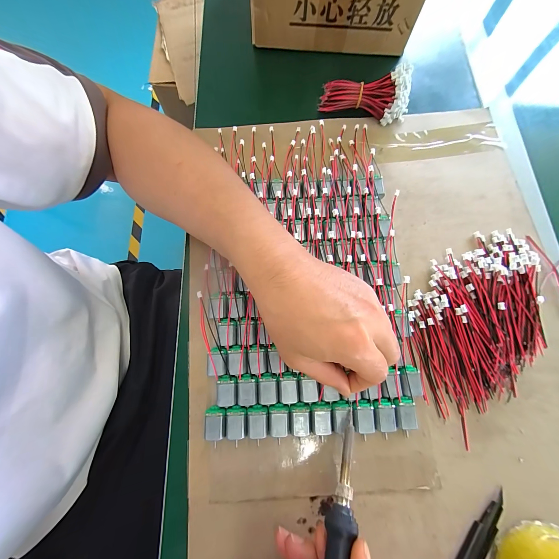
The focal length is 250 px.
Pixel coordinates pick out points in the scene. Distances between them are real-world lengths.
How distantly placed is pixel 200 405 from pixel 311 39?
488mm

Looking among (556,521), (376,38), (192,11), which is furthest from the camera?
(192,11)

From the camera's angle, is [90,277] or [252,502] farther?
[90,277]

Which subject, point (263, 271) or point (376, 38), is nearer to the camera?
point (263, 271)

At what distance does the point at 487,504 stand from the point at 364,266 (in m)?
0.24

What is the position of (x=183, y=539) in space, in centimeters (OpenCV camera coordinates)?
(-8.2, 22.2, 21.1)

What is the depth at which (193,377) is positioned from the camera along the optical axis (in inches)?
9.73

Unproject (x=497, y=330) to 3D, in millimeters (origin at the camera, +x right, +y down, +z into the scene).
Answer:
(211, 50, 239)

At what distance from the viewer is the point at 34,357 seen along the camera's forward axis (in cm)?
24.9

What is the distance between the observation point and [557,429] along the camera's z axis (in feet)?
0.78

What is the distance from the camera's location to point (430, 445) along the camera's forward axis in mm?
230

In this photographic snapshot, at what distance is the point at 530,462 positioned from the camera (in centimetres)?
22.8

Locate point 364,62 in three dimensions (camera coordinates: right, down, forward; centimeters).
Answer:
(12.9, -32.8, 37.3)

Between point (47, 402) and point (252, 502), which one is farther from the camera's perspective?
point (47, 402)

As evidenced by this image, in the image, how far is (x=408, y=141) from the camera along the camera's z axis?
0.33m

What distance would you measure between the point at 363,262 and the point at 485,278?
126 millimetres

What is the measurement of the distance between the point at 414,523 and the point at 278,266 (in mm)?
254

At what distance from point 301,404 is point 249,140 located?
31.1cm

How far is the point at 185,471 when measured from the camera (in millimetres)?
226

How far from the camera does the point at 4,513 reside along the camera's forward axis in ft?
0.65

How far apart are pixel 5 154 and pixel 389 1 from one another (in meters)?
0.44

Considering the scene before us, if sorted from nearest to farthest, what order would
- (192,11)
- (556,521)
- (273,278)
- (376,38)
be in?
(273,278) < (556,521) < (376,38) < (192,11)

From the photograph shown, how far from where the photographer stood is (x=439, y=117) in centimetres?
33.6
